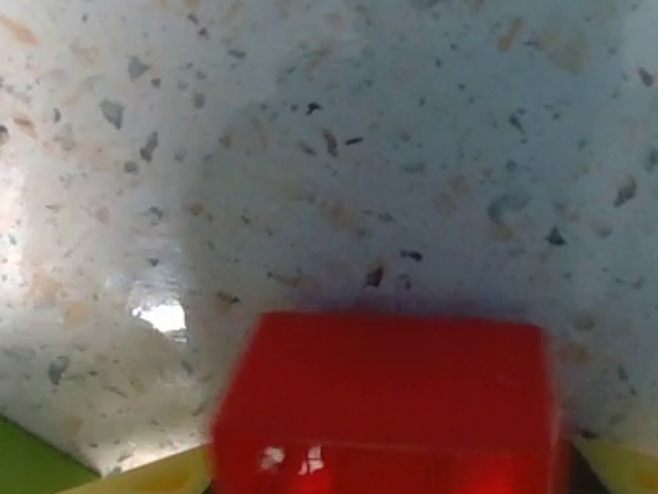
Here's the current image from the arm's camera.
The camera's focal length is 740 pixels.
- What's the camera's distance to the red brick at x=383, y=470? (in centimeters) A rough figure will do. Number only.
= 7
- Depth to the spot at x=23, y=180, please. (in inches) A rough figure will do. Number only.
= 3
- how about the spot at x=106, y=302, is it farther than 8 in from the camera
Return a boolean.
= false
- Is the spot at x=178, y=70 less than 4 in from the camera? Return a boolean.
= true
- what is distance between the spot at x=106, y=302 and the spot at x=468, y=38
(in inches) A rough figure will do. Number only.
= 2
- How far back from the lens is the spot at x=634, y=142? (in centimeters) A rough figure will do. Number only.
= 7
